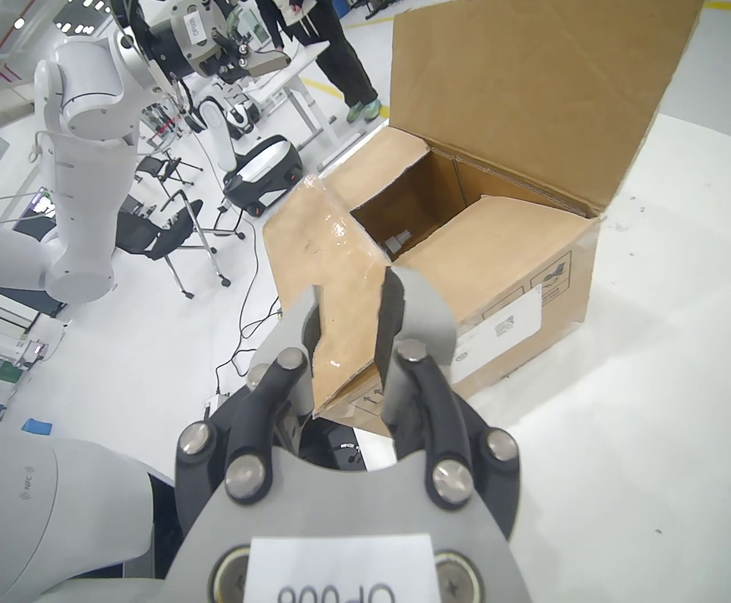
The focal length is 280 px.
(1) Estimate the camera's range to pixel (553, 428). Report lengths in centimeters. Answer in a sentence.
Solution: Looking through the camera, pixel (553, 428) is about 24.5 cm away.
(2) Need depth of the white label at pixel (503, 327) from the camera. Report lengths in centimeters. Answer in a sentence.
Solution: The z-distance from the camera to the white label at pixel (503, 327) is 20.6 cm.
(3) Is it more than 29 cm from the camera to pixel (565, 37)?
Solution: Nope.
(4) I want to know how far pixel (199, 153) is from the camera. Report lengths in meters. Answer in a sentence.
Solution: From the viewpoint of this photo, pixel (199, 153) is 4.344 m away.
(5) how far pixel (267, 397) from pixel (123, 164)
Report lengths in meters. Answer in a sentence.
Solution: distance from pixel (267, 397) to pixel (123, 164) is roughly 0.457 m
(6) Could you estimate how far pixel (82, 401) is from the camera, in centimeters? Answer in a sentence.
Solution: The depth of pixel (82, 401) is 228.5 cm.
